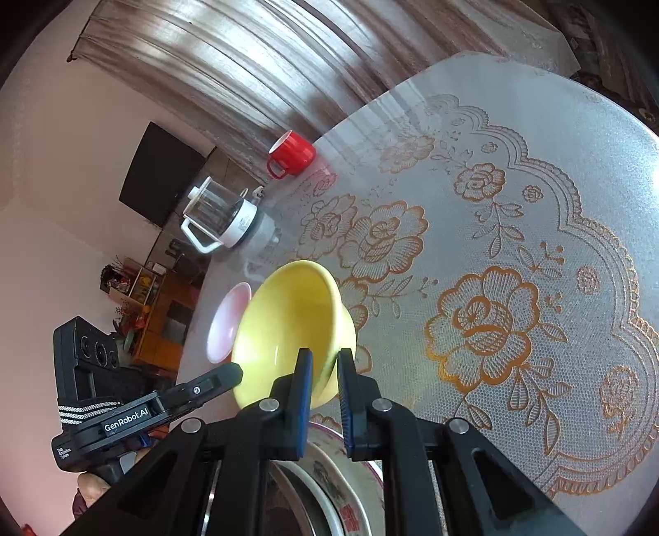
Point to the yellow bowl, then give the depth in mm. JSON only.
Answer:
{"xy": [293, 326], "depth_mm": 198}

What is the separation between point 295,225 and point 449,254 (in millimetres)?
289

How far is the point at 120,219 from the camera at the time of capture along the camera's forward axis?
199.0 cm

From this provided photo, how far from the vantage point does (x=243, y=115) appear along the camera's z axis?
4.439ft

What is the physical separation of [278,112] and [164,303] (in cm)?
231.8

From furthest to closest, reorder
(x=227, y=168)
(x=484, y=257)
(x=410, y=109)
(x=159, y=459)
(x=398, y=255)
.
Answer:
(x=227, y=168) → (x=410, y=109) → (x=398, y=255) → (x=484, y=257) → (x=159, y=459)

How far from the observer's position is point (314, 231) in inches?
14.67

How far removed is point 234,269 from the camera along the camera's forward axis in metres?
0.54

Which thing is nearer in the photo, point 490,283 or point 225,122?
point 490,283

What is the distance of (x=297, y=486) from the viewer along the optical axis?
4.62 inches

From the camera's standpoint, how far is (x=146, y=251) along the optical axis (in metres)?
2.41

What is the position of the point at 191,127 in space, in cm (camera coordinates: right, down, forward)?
(-97.1, -117.3, 139.5)

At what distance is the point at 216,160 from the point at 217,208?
1.49 meters

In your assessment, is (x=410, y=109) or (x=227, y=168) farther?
(x=227, y=168)

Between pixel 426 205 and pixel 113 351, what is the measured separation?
35.7 centimetres

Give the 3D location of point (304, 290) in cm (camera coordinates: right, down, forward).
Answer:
(-1.4, 0.2, 18.5)

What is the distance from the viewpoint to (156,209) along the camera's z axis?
6.380 feet

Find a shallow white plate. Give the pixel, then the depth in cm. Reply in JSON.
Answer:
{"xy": [363, 487], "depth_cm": 11.9}

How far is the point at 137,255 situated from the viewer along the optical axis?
245.0 cm
